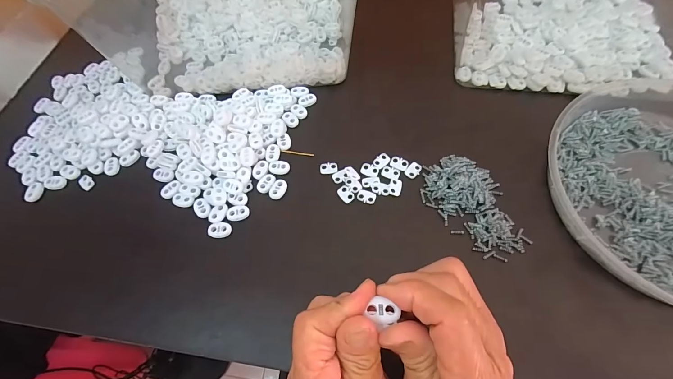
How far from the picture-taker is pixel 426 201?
318 mm

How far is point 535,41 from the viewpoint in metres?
0.40

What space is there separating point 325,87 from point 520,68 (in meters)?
0.24

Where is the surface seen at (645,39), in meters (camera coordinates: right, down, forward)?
(0.385, -0.187, 0.393)

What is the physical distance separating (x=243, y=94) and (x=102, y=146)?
17.0 cm

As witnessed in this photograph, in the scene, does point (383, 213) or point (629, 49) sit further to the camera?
point (629, 49)

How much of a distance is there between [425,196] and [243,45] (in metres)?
0.31

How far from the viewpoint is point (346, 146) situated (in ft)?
1.17

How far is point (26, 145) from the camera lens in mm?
372

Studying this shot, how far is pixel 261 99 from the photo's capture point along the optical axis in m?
0.38

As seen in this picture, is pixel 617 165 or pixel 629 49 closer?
pixel 617 165

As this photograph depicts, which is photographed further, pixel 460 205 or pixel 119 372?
pixel 119 372

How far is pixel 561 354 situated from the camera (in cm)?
25.5

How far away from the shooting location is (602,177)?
31.1cm

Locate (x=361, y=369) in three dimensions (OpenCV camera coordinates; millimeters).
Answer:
(13, 96, 168)

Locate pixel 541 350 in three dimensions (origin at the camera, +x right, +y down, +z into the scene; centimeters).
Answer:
(16.7, 13.1, 25.7)

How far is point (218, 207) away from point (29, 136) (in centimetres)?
26.5

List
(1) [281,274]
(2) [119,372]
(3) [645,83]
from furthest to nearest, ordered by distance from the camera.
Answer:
(2) [119,372], (3) [645,83], (1) [281,274]

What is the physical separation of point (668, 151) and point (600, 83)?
0.10 metres

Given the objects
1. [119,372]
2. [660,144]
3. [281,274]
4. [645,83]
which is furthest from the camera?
[119,372]

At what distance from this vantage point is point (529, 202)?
0.31 meters

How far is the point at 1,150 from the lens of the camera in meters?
0.36

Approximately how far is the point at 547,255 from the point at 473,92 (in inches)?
7.99
